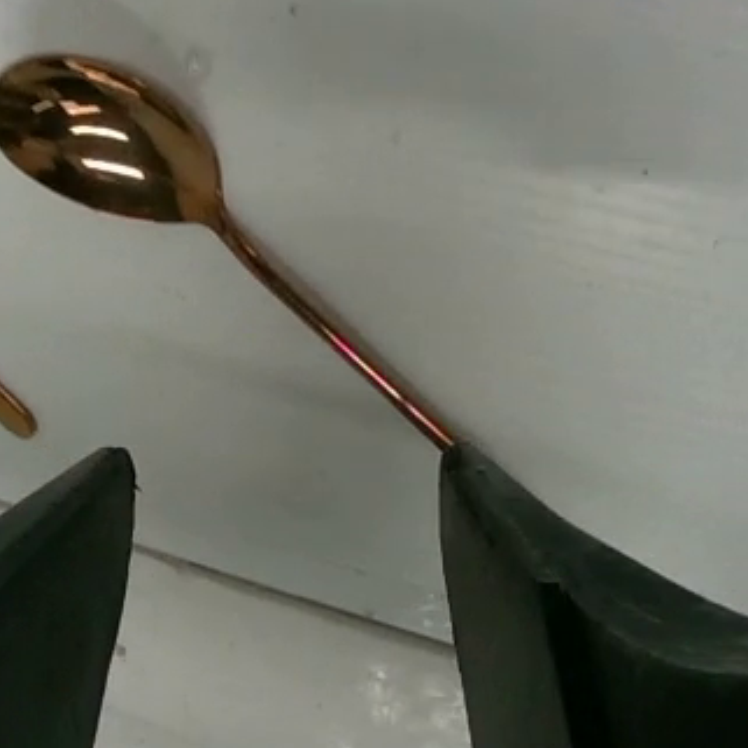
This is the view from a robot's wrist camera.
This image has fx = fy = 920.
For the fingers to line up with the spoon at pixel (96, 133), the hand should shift 1.7 inches to the left.
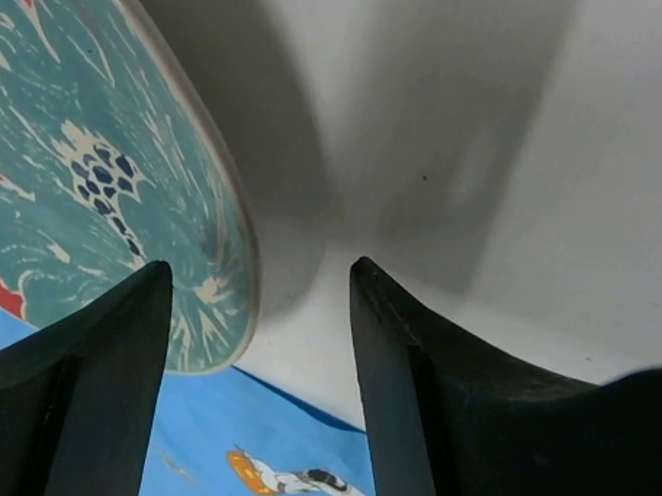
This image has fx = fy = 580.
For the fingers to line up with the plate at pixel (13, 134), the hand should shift 3.1 inches to the left.
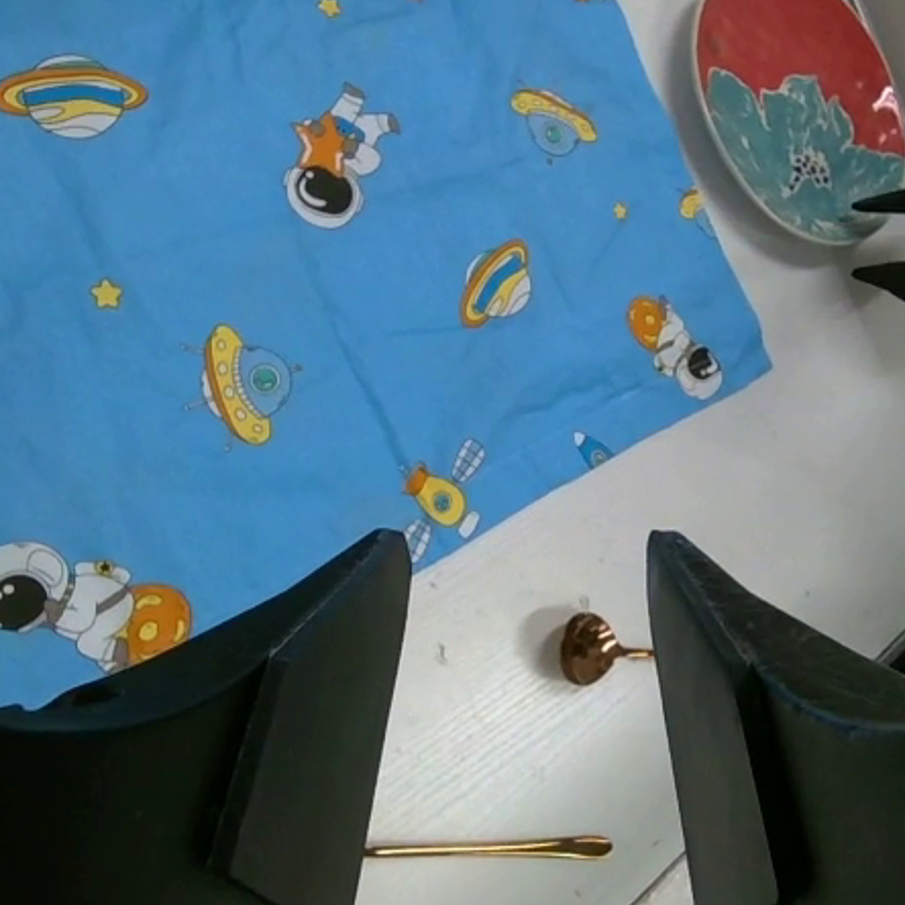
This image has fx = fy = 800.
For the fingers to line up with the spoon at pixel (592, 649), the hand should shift 1.0 inches to the right.
